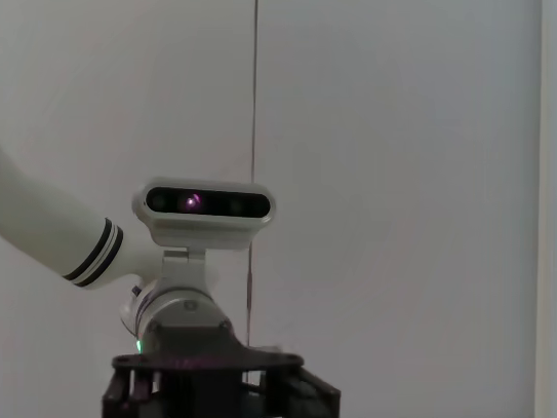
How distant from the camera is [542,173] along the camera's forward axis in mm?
724

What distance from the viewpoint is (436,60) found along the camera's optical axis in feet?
2.328

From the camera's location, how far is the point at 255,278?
2.213 ft

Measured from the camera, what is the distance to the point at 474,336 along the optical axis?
27.78 inches

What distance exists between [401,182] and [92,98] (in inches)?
13.72

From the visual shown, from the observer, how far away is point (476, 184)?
713 millimetres

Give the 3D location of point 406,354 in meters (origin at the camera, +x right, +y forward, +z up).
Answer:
(0.142, 0.694, -0.161)

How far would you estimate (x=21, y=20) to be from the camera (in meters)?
0.650

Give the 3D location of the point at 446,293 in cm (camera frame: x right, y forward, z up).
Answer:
(18.9, 70.3, -9.4)

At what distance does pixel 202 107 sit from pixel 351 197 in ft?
0.629

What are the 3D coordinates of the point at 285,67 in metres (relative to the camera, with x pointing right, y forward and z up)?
(0.008, 0.688, 0.157)

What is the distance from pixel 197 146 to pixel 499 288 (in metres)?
0.375

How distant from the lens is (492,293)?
2.332 ft

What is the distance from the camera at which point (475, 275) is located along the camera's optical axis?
709 mm

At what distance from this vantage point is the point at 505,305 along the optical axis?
28.03 inches

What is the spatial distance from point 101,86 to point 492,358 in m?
0.524

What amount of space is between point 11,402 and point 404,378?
1.361ft

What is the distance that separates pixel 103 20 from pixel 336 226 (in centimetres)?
33.6
